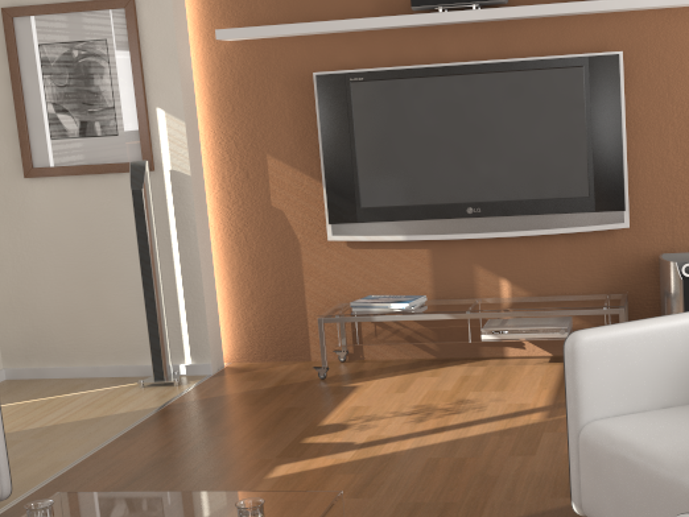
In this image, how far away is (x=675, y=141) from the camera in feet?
19.0

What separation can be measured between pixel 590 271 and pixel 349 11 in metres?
1.84

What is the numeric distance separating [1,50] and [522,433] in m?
3.51

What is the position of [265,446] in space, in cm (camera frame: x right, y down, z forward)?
(-33, 79, 496)

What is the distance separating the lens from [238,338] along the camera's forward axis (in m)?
6.61

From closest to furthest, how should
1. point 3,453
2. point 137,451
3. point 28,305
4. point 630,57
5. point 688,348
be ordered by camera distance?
point 688,348 < point 3,453 < point 137,451 < point 630,57 < point 28,305

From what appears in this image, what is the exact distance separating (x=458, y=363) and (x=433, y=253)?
0.60 meters

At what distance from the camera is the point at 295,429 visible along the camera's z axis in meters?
5.18

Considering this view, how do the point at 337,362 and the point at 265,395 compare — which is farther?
the point at 337,362

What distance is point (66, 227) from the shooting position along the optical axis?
6504 millimetres

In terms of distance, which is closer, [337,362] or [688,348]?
[688,348]

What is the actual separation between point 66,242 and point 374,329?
67.6 inches

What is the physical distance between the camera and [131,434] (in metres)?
5.35

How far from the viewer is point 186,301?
6.38m

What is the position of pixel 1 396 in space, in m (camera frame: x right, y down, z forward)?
(-1.78, 0.73, 6.33)

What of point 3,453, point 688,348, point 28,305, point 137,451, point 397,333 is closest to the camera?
point 688,348

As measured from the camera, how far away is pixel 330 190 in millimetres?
6235

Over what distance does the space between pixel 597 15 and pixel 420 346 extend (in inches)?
77.3

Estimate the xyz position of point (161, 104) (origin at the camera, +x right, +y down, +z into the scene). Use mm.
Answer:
(-936, -791, 6248)

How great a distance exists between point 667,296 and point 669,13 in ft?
4.59

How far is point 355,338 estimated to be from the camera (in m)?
6.14

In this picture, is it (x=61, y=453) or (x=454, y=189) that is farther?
(x=454, y=189)

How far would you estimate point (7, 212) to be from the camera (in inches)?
259
